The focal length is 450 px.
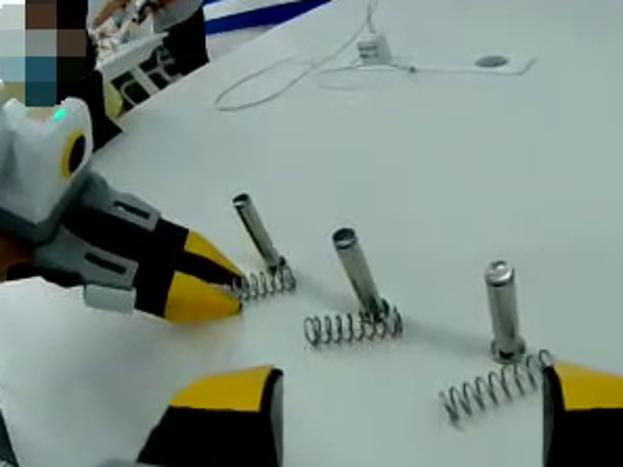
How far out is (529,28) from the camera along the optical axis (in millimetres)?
521

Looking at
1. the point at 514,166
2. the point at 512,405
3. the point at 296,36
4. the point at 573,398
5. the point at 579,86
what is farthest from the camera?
the point at 296,36

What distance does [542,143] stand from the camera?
30.5cm

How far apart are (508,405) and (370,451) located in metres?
0.064

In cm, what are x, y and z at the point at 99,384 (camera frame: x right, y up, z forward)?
(-14.8, -10.5, 26.5)

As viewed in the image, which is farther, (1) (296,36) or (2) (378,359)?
(1) (296,36)

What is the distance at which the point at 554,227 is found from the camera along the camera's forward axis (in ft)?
0.776

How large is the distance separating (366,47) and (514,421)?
0.501 m

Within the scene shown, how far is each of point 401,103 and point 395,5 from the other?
1.837ft

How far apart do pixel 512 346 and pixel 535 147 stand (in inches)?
7.41

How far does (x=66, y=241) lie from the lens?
0.235 metres

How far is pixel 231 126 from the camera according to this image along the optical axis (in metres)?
0.553

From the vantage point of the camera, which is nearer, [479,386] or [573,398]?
[573,398]

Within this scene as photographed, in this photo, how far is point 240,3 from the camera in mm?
3368

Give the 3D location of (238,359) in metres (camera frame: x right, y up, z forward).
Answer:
(-0.045, -0.073, 0.249)

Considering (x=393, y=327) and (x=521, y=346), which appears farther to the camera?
(x=393, y=327)

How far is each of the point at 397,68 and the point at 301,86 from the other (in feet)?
0.457

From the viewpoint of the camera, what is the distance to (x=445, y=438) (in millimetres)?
171

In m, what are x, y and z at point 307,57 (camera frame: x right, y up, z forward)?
(-0.015, 0.296, 0.709)

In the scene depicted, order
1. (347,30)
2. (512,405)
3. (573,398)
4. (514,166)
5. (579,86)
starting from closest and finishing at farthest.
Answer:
(573,398) → (512,405) → (514,166) → (579,86) → (347,30)

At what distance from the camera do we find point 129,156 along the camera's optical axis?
606mm

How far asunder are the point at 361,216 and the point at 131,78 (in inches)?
87.82

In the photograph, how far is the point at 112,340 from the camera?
298mm
